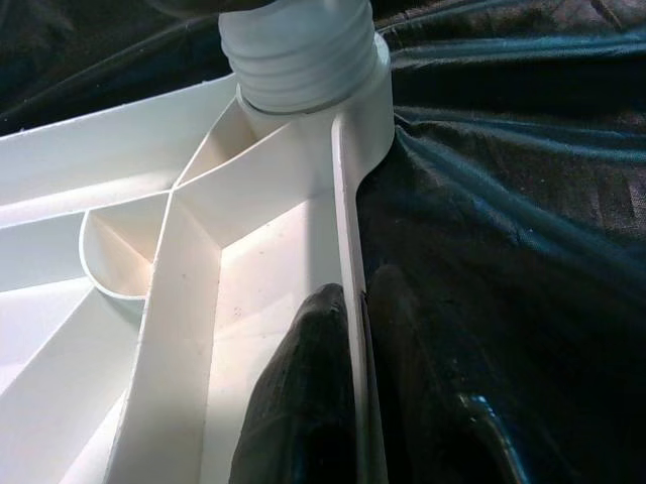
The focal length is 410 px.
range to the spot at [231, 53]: 116 mm.
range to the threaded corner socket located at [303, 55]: 111 mm.
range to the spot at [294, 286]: 134 mm.
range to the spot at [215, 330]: 134 mm.
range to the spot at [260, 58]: 110 mm.
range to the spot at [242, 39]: 110 mm.
